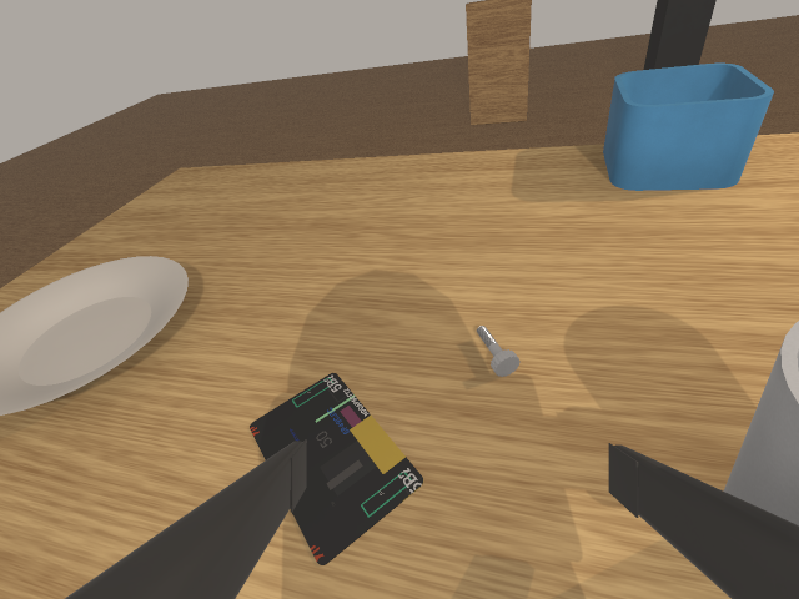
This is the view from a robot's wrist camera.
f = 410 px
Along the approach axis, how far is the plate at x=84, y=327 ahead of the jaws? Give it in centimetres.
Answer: The plate is 15.4cm ahead.
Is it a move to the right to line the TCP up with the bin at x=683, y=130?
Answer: Yes
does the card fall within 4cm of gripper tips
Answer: No
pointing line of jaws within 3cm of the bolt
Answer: No
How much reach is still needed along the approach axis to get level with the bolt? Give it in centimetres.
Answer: 6.4cm in the pointing direction.
